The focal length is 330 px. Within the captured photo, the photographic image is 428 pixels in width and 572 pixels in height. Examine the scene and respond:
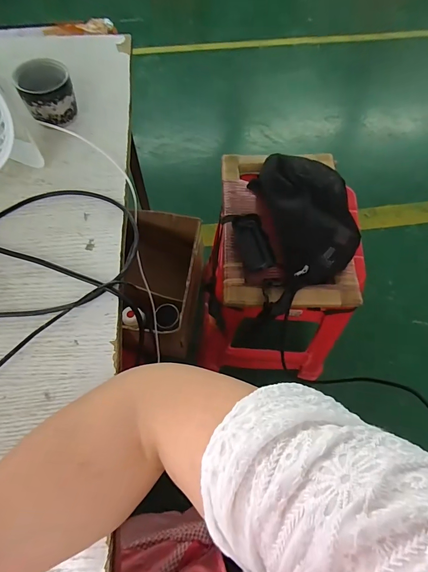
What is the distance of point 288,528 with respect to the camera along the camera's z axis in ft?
0.521

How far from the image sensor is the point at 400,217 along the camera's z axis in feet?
4.049

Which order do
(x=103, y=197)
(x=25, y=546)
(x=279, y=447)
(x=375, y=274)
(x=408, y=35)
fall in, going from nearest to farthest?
1. (x=279, y=447)
2. (x=25, y=546)
3. (x=103, y=197)
4. (x=375, y=274)
5. (x=408, y=35)

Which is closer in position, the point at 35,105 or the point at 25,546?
the point at 25,546

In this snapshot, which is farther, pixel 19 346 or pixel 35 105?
pixel 35 105

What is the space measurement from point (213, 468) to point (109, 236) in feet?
0.871

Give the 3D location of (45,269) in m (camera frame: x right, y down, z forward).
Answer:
(-0.174, -0.017, 0.344)

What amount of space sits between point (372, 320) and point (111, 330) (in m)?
0.967

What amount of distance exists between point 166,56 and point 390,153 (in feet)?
3.576

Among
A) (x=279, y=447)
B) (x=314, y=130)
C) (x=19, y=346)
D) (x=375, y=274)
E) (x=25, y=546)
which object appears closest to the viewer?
(x=279, y=447)

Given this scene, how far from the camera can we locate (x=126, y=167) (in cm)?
40.9

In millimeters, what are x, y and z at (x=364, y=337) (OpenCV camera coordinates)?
(475, 162, 1050)

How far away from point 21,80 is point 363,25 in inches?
82.13

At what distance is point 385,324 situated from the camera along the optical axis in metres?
1.059

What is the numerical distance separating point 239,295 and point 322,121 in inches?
45.62

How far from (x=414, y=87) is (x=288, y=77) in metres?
0.674

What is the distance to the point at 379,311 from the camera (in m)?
1.078

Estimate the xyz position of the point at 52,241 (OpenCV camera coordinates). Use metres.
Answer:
(-0.175, -0.048, 0.360)

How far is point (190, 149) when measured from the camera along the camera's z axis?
1.377 metres

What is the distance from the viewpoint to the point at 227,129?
67.07 inches

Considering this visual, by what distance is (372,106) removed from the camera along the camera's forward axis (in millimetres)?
1802

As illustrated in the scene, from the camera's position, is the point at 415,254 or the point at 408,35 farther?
the point at 408,35

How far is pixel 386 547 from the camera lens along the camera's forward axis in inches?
5.17
